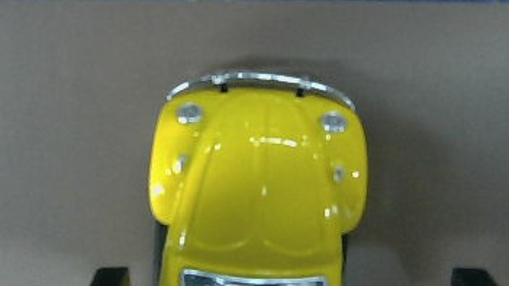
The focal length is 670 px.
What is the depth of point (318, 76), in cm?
16.6
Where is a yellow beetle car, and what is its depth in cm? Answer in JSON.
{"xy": [258, 153], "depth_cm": 13.6}
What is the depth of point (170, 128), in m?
0.14
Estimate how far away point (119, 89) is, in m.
0.17
